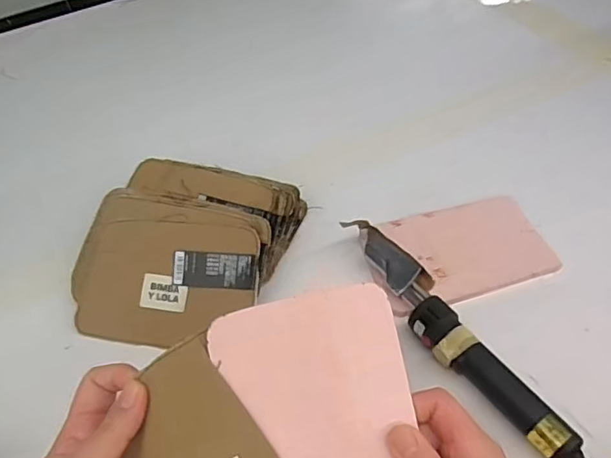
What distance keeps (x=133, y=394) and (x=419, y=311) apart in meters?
0.26

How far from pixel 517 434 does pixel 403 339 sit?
0.388ft

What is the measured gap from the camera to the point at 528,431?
0.41 metres

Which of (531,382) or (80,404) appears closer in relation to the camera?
(80,404)

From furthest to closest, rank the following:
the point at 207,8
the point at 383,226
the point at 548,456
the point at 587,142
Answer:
the point at 207,8, the point at 587,142, the point at 383,226, the point at 548,456

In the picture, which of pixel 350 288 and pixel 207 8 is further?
pixel 207 8

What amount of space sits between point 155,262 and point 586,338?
1.368 feet

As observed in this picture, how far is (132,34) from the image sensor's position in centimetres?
107.9

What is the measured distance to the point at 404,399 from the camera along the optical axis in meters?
0.32

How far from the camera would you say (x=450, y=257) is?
1.764ft

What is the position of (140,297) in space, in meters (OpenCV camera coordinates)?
(-0.170, 0.070, 0.530)

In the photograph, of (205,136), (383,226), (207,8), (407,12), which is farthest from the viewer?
(207,8)

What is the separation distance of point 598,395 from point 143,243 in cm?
44.7

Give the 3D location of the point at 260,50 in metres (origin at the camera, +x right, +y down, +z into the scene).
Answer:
(-0.084, -0.330, 0.962)

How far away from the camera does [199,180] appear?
1.901 feet

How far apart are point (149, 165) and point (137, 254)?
128 millimetres

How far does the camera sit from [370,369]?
320 mm

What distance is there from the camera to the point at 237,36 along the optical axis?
3.299 ft

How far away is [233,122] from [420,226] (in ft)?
1.35

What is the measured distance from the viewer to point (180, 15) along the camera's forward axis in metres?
1.08

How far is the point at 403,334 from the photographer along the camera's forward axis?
18.93 inches

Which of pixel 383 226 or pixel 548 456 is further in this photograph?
pixel 383 226

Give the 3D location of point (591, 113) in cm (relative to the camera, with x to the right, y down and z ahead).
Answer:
(37.5, -15.2, 69.1)
